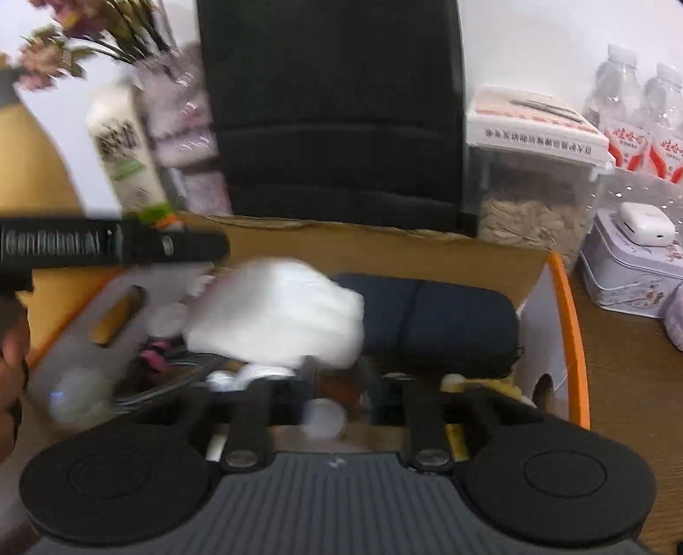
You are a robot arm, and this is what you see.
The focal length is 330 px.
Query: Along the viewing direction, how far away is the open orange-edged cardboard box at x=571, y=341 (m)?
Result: 0.129 meters
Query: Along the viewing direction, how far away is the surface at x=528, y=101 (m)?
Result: 0.215 meters
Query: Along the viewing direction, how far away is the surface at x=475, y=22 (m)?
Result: 0.230 meters
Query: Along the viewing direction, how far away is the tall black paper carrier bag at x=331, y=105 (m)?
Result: 0.249 meters
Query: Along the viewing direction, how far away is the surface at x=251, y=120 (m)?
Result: 0.288 meters
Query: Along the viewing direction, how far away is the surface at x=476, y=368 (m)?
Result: 0.169 meters
